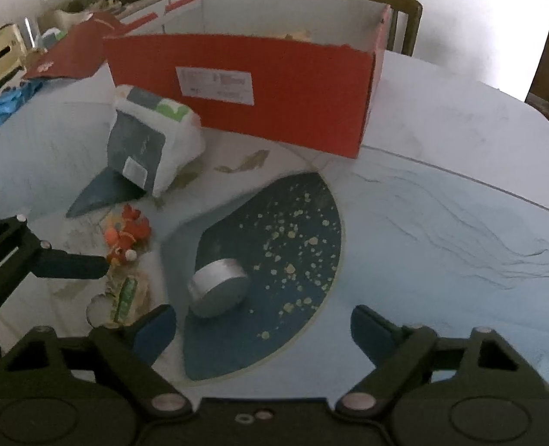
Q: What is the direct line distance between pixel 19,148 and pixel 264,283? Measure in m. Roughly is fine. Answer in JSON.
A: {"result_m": 0.40}
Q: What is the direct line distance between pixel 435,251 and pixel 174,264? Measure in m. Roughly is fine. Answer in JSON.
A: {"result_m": 0.20}
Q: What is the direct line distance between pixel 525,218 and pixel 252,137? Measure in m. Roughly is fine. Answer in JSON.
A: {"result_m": 0.29}
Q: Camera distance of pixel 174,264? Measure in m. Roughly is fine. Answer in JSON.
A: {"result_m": 0.22}
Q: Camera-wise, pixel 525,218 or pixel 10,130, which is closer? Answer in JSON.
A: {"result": "pixel 525,218"}
